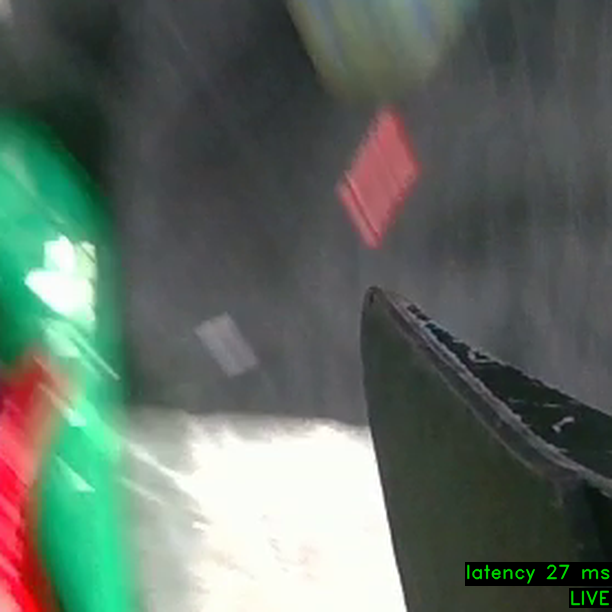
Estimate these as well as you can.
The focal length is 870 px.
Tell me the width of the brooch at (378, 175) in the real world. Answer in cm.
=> 1.9 centimeters
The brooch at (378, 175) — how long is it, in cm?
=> 3.4 centimeters
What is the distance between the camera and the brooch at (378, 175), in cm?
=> 26.4 centimeters
